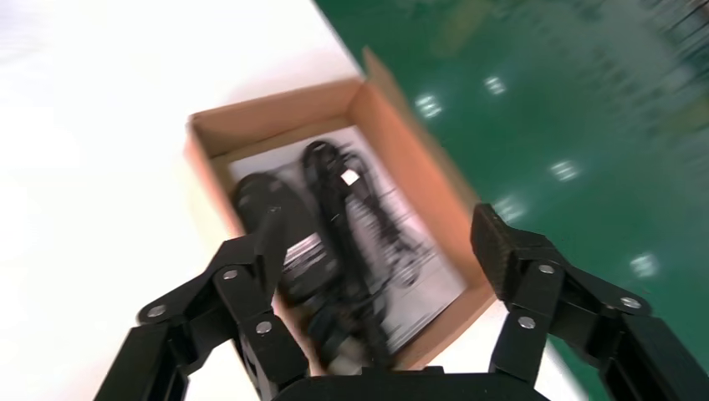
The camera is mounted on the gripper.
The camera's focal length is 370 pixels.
Which has the larger distance to the camera, the point at (x=201, y=45) or the point at (x=652, y=329)? the point at (x=201, y=45)
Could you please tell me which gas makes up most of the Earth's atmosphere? Nitrogen
What is the depth value of the point at (x=422, y=277) in inches? 14 in
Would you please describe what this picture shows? A black two-fingered gripper is positioned over an open cardboard box of black cables and other dark items, which sits on a white surface above a glossy green floor.
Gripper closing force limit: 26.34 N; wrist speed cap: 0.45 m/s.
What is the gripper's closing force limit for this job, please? 26.34 N
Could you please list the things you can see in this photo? I can see an open cardboard box holding black cables, a dark rounded object and printed paper, along with a white surface, a shiny green floor and two black gripper fingers.
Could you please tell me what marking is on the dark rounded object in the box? A pale, label-like strip
